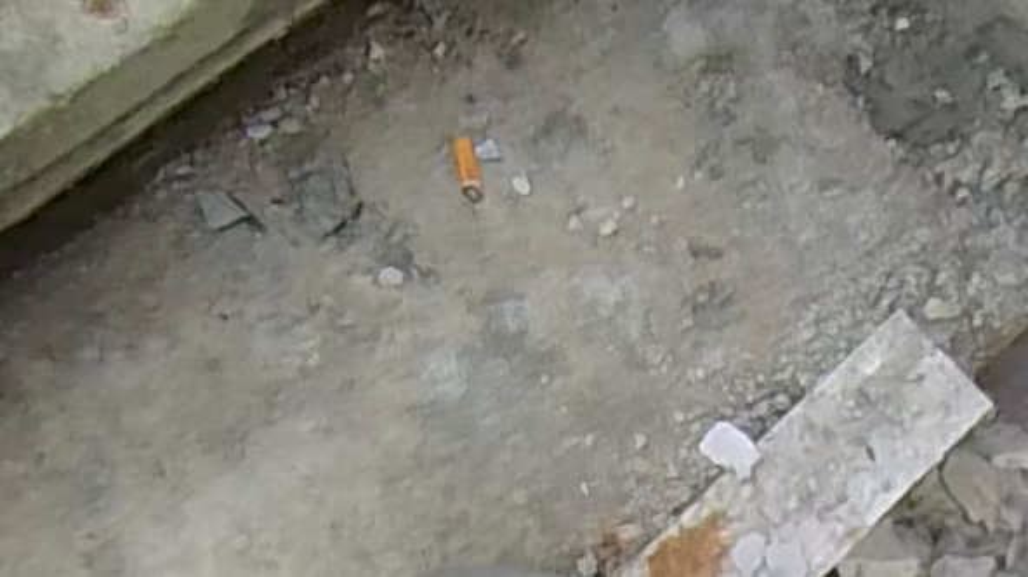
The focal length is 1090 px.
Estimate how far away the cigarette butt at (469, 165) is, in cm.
54.7
